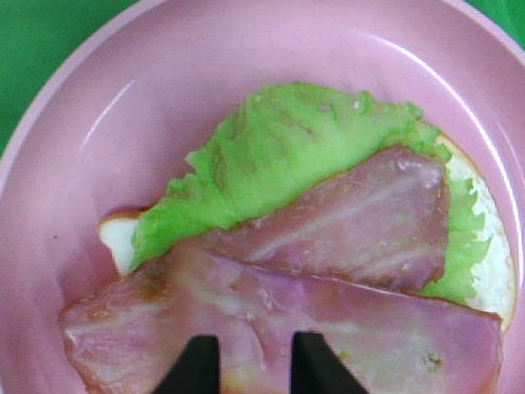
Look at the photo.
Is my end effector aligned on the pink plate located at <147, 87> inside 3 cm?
Nope
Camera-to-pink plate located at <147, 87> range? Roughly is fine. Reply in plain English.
About 18 cm.
